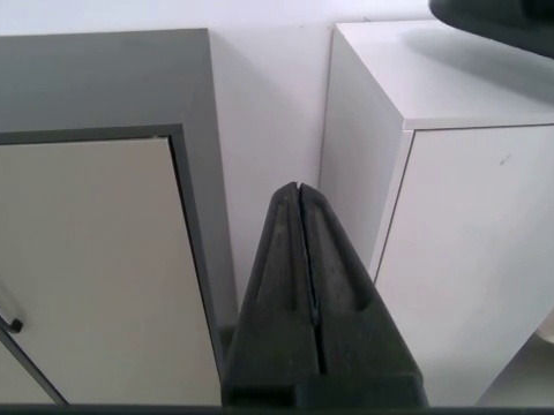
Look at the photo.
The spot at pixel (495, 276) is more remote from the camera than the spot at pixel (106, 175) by 11 cm.
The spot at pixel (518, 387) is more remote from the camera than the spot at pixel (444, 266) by 30 cm.
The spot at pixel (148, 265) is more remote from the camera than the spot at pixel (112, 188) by 6 cm.
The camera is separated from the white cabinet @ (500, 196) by 33 cm.
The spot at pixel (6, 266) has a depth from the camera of 34 cm.
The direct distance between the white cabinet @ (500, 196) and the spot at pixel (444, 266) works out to 9 cm.
